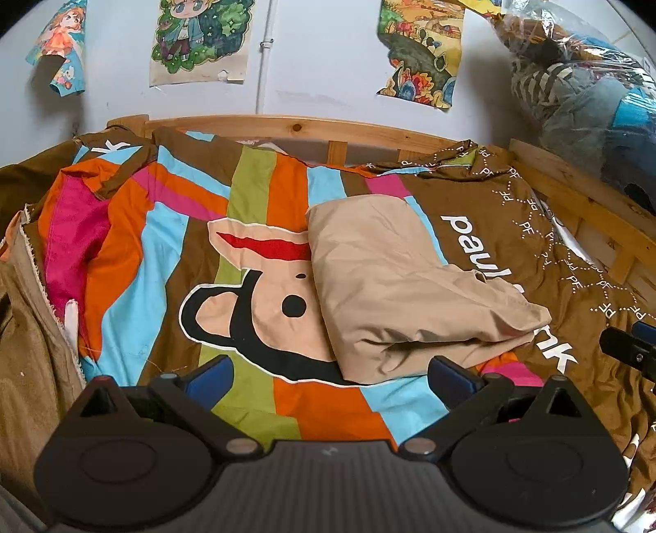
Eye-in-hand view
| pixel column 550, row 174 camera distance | 65.3 cm |
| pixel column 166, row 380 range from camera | 8.7 cm |
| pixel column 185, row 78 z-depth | 57.7 cm |
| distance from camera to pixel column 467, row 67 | 67.1 cm |
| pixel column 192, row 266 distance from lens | 36.8 cm |
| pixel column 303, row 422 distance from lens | 25.7 cm |
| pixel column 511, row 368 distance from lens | 33.3 cm |
